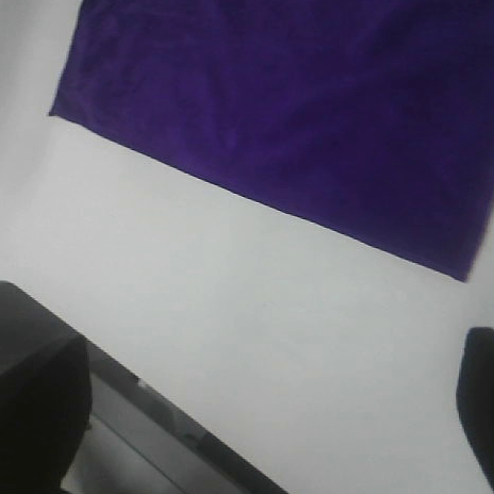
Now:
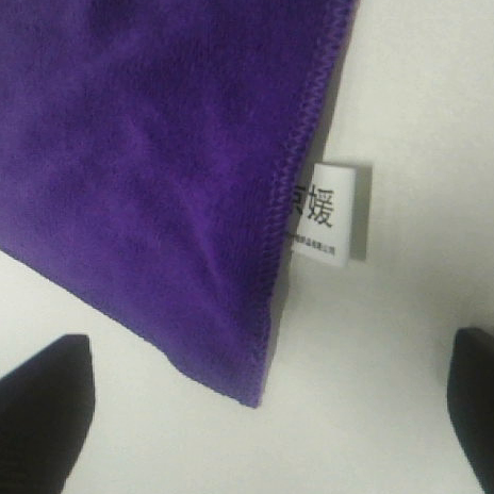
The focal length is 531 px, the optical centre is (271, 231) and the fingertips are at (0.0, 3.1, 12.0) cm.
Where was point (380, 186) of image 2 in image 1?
out of view
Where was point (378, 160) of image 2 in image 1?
out of view
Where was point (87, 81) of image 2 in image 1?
[360, 81]
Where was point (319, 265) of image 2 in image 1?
out of view
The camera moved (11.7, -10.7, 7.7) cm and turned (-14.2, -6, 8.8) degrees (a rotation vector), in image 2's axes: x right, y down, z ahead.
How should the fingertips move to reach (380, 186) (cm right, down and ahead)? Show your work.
In image 1: out of view, so can't triangulate
Depth by eye ≈ 12.2 cm
Right of the camera = (x - centre x) · depth / focal length = (380 - 271) · 12.2 / 531 = 2.5 cm
Down from the camera = (y - centre y) · depth / focal length = (186 - 231) · 12.2 / 531 = -1.0 cm
From the fingertips = (right, down, depth) - fingertips = (2.5, -1.0, 12.2) - (0.0, 3.1, 12.0) = (2.5, -4.1, 0.2) cm
Between the fingers? no
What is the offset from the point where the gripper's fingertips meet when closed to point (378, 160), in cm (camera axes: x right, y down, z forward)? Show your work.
In image 1: out of view, so can't triangulate
Depth by eye ≈ 12.1 cm
Right of the camera = (x - centre x) · depth / focal length = (378 - 271) · 12.1 / 531 = 2.4 cm
Down from the camera = (y - centre y) · depth / focal length = (160 - 231) · 12.1 / 531 = -1.6 cm
From the fingertips = (right, down, depth) - fingertips = (2.4, -1.6, 12.1) - (0.0, 3.1, 12.0) = (2.4, -4.7, 0.1) cm
Between the fingers? no
